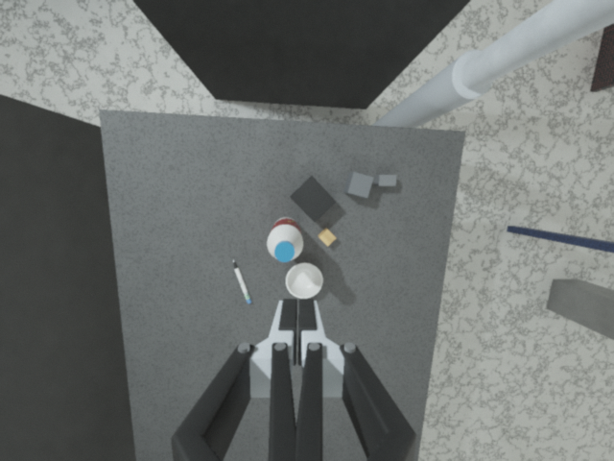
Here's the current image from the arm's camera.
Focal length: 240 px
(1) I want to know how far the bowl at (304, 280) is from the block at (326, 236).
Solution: 4.6in
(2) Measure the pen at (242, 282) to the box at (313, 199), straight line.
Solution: 9.5in
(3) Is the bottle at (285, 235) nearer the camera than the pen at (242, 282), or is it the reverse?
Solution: The bottle
